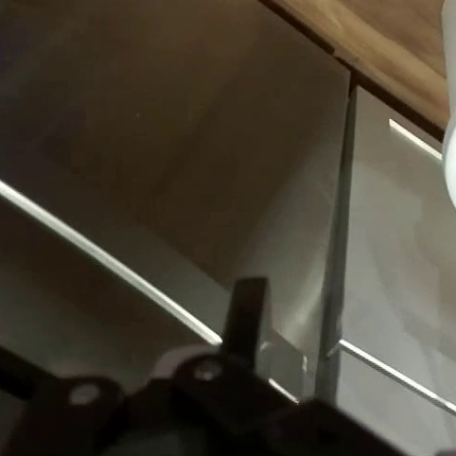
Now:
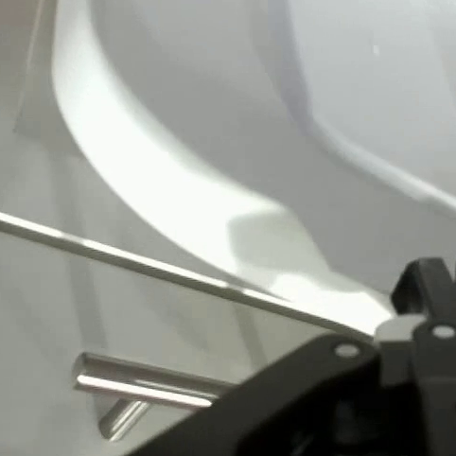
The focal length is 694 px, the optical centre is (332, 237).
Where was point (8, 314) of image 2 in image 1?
[421, 433]
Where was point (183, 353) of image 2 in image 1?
out of view
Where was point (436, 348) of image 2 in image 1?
on the gripper
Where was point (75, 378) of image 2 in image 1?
out of view
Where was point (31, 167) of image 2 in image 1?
[415, 350]
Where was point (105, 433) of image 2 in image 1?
out of view
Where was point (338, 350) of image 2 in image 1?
on the gripper
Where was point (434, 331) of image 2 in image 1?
on the gripper
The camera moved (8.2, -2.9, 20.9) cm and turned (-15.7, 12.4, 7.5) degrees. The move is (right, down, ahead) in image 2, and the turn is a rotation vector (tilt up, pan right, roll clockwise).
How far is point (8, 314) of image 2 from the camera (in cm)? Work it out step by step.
In image 1: (421, 433)
Lens distortion: small
With the camera's turn undone = (421, 433) rotated by (15.7, -12.4, -7.5) degrees = (281, 234)
Disparity in x = 281 - 8 = 273 px
Pixels from centre = 281 - 332 = -51 px
Depth = (focal length × move right - pixels from centre × move ahead) / disparity = (694 × 8.2 - (-51) × 20.9) / 273 = (5690.8 - (-1065.9)) / 273 = 6756.7 / 273 = 24.7 cm
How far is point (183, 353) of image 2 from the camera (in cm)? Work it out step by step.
In image 1: out of view, so can't triangulate
Estimated depth ≈ 28.7 cm
